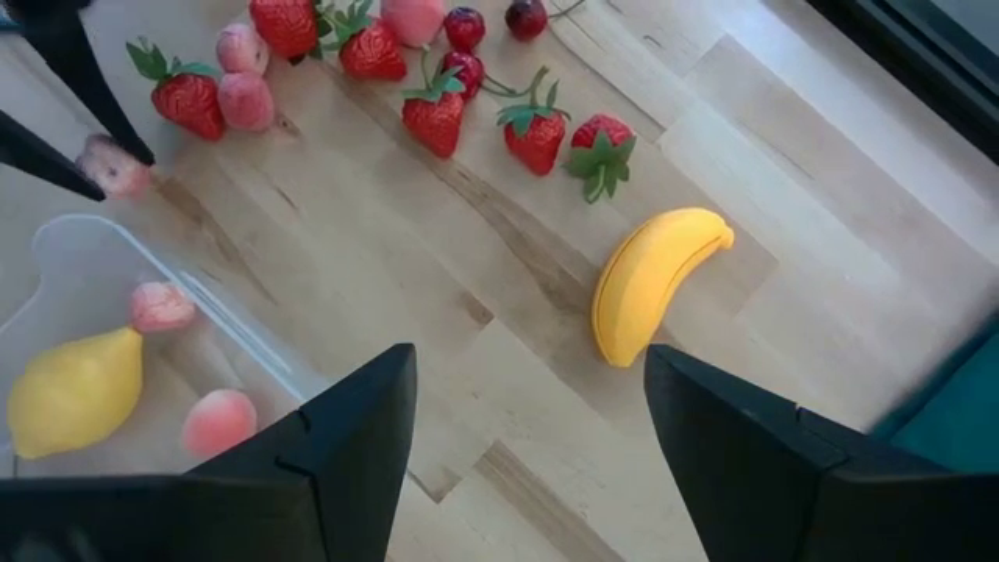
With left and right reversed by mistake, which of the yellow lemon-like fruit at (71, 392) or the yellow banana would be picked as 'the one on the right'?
the yellow lemon-like fruit
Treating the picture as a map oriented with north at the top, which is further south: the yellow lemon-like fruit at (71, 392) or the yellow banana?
the yellow lemon-like fruit
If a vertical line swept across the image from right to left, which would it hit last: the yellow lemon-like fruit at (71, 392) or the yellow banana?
the yellow lemon-like fruit
